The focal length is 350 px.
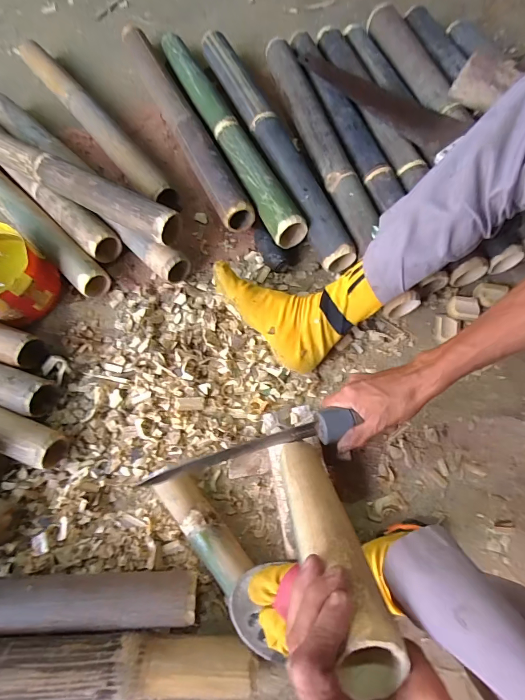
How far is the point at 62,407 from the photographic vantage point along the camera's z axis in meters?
0.540

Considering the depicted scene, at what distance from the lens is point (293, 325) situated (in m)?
0.513

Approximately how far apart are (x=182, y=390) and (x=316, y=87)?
2.118 ft

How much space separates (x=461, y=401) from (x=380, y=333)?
153mm

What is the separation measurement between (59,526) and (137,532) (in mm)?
104

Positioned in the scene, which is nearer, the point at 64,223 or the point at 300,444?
the point at 300,444

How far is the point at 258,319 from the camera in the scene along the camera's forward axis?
0.520 m

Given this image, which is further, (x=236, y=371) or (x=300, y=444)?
(x=236, y=371)

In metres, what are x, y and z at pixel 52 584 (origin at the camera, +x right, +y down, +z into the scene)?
(-0.239, 0.267, 0.401)

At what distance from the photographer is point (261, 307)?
518mm

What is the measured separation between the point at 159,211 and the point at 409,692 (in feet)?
1.879

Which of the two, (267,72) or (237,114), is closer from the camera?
(237,114)

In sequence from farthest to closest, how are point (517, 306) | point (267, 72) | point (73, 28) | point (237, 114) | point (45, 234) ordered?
point (73, 28) > point (267, 72) > point (237, 114) > point (45, 234) > point (517, 306)

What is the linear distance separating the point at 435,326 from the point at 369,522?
12.29 inches

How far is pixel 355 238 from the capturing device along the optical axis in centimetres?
57.3

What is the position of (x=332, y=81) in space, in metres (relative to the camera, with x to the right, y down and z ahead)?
(0.138, -0.532, 0.699)

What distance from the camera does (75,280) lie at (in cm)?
57.6

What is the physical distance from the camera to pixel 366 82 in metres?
0.694

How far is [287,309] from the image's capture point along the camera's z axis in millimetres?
519

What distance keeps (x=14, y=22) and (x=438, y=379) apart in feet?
4.604

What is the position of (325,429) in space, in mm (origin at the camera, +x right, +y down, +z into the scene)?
(71, 89, 394)

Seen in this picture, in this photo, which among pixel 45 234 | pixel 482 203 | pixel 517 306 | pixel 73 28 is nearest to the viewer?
pixel 517 306

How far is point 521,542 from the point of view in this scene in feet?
1.477
